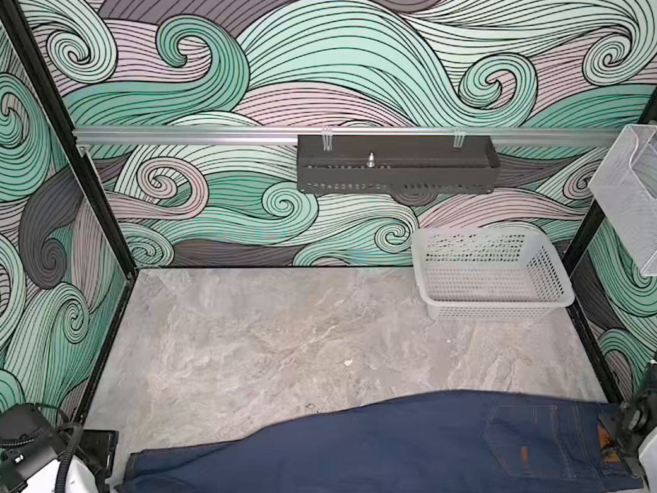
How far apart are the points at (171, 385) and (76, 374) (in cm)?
22.2
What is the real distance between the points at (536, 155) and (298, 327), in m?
0.679
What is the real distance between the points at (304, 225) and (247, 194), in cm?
16.8
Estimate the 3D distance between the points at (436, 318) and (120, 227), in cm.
83.3
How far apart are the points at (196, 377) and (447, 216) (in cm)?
73.5
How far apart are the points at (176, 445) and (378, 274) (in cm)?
65.9
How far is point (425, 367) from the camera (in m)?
1.048
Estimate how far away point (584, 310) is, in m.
1.221
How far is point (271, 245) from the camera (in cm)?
124.5
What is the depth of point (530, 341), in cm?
110.0
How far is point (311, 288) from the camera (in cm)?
121.2
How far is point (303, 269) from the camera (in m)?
1.284
